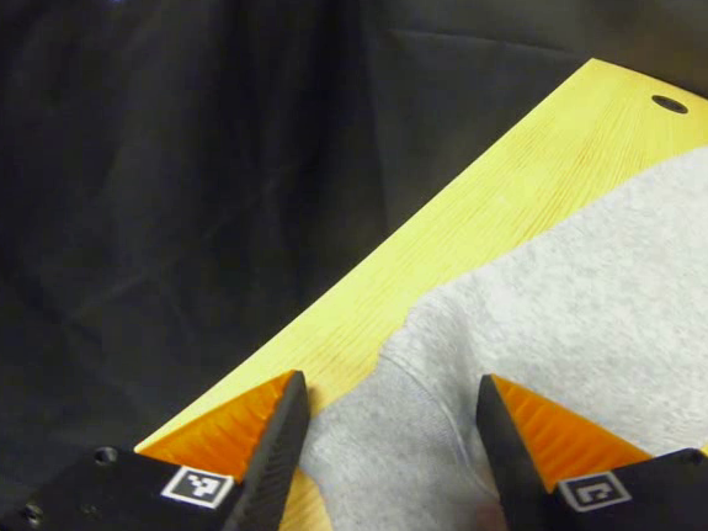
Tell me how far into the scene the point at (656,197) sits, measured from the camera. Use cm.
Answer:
Around 23 centimetres
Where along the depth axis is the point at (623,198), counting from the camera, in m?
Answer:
Around 0.23 metres
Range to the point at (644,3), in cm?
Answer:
Around 33 centimetres
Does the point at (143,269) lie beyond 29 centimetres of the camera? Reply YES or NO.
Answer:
YES
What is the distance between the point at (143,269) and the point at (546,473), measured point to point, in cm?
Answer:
Around 45 centimetres
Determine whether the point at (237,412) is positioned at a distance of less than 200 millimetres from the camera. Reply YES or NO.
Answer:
YES
